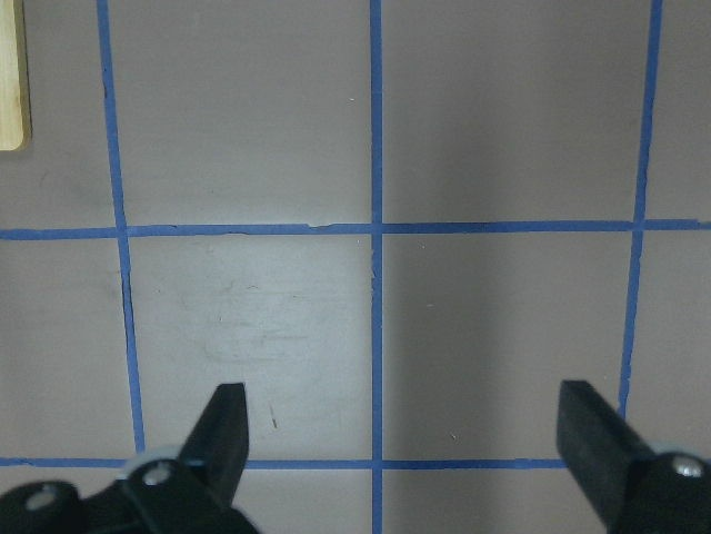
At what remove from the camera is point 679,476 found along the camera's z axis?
9.5 centimetres

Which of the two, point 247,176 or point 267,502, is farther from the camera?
point 267,502

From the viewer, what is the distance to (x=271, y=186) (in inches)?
18.68

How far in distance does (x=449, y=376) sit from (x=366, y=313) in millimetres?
102

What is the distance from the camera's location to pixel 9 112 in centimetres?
45.8

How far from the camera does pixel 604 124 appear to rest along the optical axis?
459 mm

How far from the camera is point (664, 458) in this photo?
0.104m

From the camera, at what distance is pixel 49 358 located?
50.8cm

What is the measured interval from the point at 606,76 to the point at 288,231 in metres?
0.312

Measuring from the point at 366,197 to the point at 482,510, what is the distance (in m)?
0.336

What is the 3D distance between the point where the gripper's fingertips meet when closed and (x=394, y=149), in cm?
33.9

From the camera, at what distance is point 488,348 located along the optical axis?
0.497 metres

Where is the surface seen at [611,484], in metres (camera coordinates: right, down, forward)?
(0.053, 0.047, 0.112)

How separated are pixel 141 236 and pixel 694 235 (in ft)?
1.674

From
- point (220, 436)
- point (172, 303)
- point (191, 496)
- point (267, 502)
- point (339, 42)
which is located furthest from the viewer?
point (267, 502)

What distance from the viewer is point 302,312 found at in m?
0.495

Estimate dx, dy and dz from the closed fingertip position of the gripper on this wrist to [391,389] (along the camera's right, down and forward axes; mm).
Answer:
(15, 82, 347)

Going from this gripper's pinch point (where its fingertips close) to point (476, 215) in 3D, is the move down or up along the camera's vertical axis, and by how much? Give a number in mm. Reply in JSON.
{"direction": "up", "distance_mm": 84}

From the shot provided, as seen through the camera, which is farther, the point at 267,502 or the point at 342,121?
the point at 267,502

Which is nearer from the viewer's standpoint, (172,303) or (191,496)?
(191,496)

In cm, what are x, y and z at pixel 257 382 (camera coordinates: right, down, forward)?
(-10.5, 11.4, 50.8)

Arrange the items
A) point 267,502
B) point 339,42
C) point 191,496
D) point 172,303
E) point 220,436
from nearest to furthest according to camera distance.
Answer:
point 191,496
point 220,436
point 339,42
point 172,303
point 267,502

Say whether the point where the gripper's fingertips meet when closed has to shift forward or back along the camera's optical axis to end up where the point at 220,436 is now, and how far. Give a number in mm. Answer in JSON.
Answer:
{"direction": "back", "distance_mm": 40}

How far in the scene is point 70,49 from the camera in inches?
17.97

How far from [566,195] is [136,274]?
0.405 metres

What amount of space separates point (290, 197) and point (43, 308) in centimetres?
26.4

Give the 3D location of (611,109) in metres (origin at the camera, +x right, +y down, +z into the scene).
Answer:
(0.217, -0.137, 0.456)
